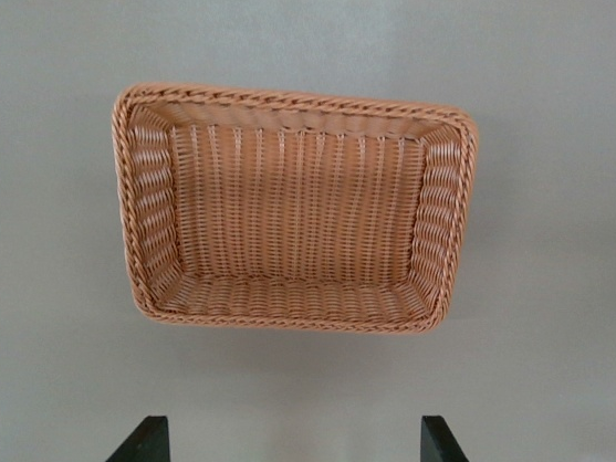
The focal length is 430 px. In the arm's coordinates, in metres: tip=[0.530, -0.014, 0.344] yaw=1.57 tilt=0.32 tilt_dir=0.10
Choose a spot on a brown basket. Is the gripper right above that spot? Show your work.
Brown basket: pixel (279, 209)
Spot straight below the gripper: (301, 198)
Gap right in the image ≈ -0.026 m
Gap up in the image ≈ -0.012 m
Image right, in the arm's axes = (cos(yaw), sin(yaw)) = (cos(1.57), sin(1.57)) = (0.001, 1.000)
Image up, in the arm's axes = (-sin(yaw), cos(yaw)) = (-1.000, 0.001)
Move = gap right * image right + gap up * image up = -0.026 * (0.001, 1.000) + (-0.012) * (-1.000, 0.001) = (0.012, -0.026) m
New position = tip + move = (0.530, -0.014) + (0.012, -0.026) = (0.542, -0.040) m
Distance to move = sqrt(0.012^2 + (-0.026)^2) = 0.029 m
Lined up (within 0.02 m)? 0.029 >= 0.02, so no
